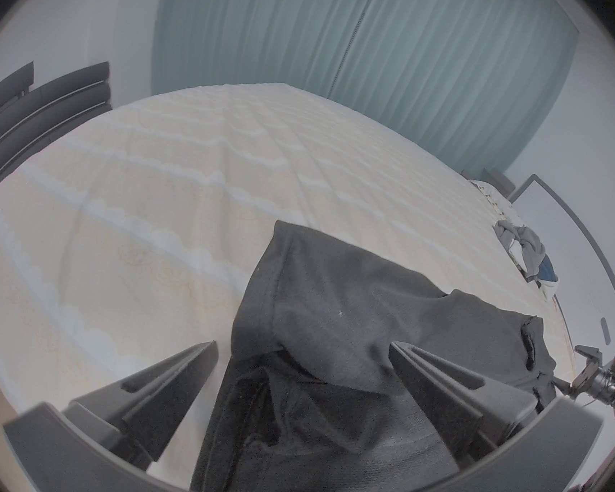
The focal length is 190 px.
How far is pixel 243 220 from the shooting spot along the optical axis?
14.2 centimetres

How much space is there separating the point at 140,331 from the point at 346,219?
18.9 cm

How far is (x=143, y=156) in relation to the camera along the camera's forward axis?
0.150 metres

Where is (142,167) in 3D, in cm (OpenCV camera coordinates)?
(-16.5, -8.3, 14.1)

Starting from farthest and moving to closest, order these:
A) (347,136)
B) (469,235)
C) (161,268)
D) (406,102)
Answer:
(406,102) > (347,136) > (469,235) > (161,268)

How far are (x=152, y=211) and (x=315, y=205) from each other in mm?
145

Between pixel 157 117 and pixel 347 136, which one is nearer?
pixel 157 117

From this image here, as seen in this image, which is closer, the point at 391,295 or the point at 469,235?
the point at 391,295

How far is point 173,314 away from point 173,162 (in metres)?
0.161

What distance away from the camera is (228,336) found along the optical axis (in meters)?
0.088

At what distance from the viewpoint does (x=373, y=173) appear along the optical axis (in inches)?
12.00

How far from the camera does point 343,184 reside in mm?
236

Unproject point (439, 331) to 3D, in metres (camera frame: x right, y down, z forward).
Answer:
(0.108, 0.068, 0.123)

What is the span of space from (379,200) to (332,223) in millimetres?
111

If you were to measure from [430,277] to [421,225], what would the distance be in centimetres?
10.0

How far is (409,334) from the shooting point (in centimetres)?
11.5

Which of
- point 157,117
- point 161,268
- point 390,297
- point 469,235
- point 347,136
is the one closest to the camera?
point 161,268

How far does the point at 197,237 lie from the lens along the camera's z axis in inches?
4.65

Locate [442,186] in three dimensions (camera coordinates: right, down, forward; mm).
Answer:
(433, -196, 506)

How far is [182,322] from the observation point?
83 mm

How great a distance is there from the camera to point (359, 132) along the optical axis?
0.507 metres

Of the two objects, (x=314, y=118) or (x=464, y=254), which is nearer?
(x=464, y=254)

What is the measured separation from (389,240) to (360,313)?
0.361 ft
